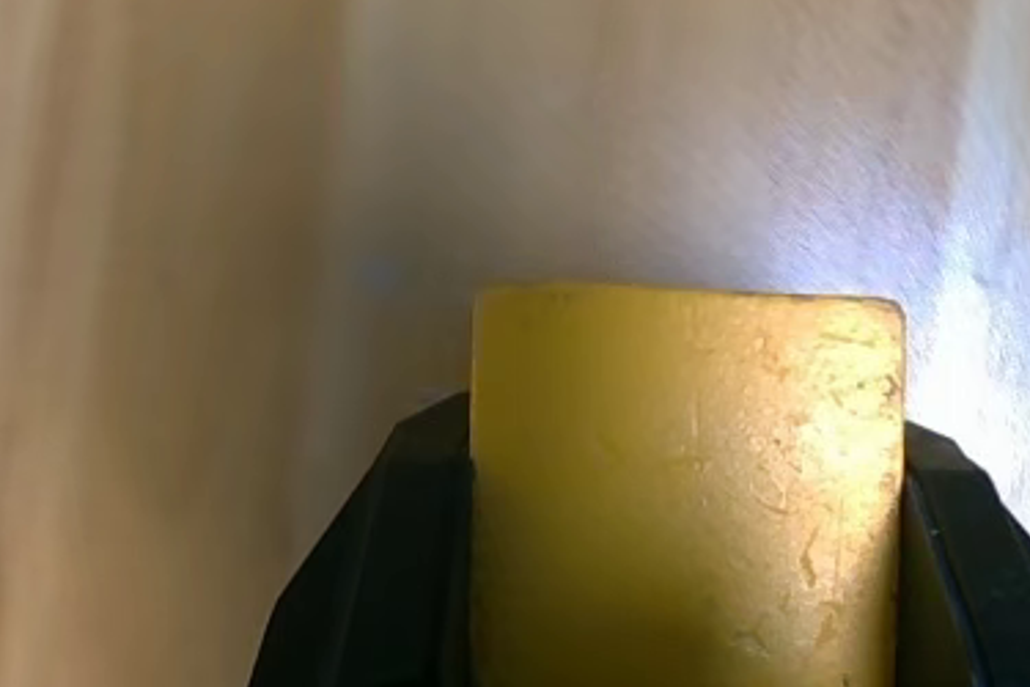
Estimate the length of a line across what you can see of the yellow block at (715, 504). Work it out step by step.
Physical size ~ 3.8 cm
Edge pixels: (472, 494), (900, 513)
Size in the image = sqrt((900 - 472)**2 + (513 - 494)**2) = 428 px
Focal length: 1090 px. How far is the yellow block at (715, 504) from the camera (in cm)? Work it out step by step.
Distance from the camera = focal length * physical size / size in the image = 1090 * 3.8 / 428 = 9.7 cm
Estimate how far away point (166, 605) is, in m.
0.140
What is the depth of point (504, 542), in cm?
9.5
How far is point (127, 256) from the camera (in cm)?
14.0
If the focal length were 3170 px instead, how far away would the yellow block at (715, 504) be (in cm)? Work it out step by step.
Distance from the camera = focal length * physical size / size in the image = 3170 * 3.8 / 428 = 28.1 cm
